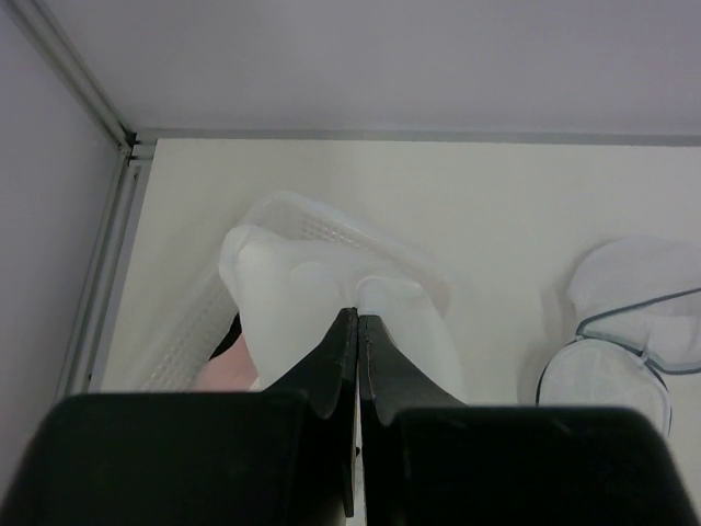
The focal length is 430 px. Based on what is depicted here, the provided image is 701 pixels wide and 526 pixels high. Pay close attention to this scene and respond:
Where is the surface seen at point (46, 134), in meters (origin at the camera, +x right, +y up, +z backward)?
(-0.392, 0.164, -0.536)

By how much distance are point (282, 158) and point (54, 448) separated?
0.66 meters

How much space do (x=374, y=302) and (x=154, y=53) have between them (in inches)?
22.35

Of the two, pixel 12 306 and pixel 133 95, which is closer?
pixel 12 306

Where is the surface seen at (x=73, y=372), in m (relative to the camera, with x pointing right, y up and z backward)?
(-0.371, -0.142, -0.556)

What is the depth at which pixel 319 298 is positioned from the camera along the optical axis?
176 mm

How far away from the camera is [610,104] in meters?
0.64

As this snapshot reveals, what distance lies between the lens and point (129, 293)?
0.57 meters

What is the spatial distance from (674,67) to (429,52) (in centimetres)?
33.8

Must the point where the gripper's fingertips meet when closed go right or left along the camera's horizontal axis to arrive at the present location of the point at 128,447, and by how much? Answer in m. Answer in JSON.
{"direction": "left", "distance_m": 0.018}

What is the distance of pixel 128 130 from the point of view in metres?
0.69

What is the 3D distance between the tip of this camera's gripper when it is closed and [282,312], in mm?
50

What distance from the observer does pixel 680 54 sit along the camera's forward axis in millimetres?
559

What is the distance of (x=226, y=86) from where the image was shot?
61.2 cm

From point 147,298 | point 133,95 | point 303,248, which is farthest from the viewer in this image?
point 133,95

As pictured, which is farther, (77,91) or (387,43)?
(77,91)

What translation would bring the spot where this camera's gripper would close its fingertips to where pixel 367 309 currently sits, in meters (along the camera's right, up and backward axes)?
(0.003, 0.003, -0.003)

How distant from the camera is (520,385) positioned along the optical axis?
20.77 inches

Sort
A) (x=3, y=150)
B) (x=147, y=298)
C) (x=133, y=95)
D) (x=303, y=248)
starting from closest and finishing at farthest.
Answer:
(x=303, y=248)
(x=3, y=150)
(x=147, y=298)
(x=133, y=95)

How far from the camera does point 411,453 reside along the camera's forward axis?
32 mm

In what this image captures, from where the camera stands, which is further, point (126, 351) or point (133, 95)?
point (133, 95)

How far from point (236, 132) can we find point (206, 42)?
16.1 cm

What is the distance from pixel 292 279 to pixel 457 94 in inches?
21.17

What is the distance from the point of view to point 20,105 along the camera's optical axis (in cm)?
49.3

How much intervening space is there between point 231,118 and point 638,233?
63.4 cm

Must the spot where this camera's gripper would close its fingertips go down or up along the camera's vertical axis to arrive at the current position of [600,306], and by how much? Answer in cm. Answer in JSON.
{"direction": "down", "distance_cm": 3.1}

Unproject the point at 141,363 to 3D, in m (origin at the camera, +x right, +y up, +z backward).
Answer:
(-0.218, -0.101, -0.433)
